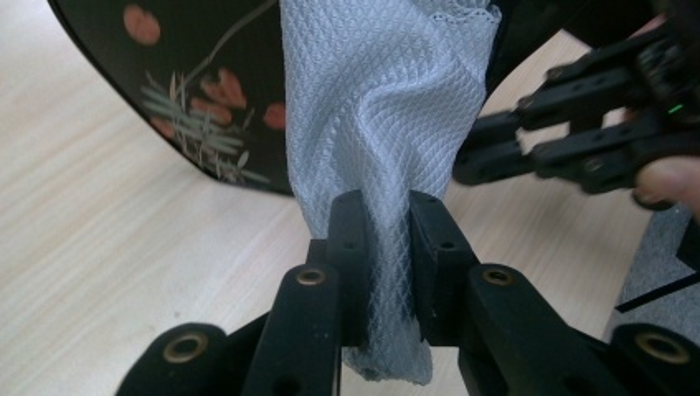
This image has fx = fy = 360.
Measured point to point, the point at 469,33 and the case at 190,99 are 138 mm apart.
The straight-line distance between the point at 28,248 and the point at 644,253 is 1353 mm.
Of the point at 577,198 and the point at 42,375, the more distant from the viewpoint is the point at 577,198.
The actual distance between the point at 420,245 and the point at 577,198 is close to 271 mm.
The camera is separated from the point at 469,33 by 99 mm.
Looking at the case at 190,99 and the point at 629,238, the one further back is the point at 629,238.
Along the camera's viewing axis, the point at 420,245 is 84 mm out.
